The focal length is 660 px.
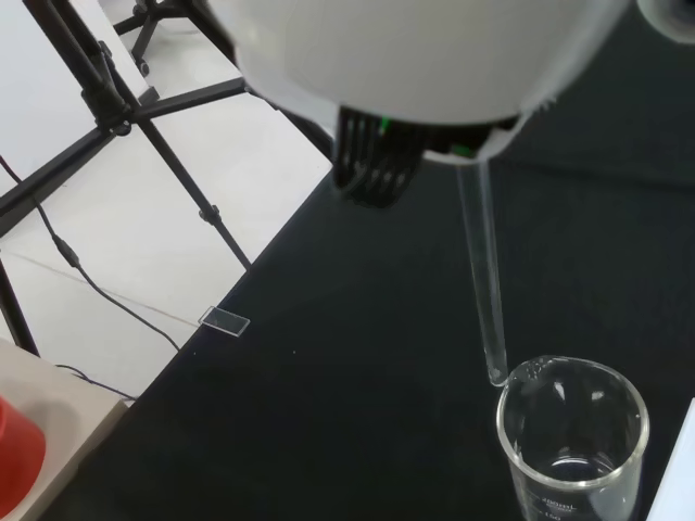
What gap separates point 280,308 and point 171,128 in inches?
75.02

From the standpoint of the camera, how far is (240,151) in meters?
2.08

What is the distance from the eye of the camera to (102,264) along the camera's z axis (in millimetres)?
1896

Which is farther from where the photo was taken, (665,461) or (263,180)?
(263,180)

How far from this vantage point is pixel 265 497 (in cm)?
43.4

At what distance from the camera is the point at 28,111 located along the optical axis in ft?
6.94

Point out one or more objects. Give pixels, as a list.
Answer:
- glass rod (481, 282)
- clear glass beaker (570, 439)

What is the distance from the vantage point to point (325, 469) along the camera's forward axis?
437 mm

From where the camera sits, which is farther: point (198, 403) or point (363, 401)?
point (198, 403)

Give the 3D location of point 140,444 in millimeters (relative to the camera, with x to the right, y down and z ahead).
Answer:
(-154, 135, 490)

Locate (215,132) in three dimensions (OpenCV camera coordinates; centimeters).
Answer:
(-44.6, -42.5, 219.6)

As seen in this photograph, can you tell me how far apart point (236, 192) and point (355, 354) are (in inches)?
59.27

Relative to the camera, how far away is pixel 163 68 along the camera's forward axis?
8.938ft

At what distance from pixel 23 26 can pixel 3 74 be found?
0.16 metres

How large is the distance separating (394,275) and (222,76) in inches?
86.44

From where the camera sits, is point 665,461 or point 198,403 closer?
point 665,461

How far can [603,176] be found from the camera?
55.7 cm

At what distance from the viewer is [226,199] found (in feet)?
6.33
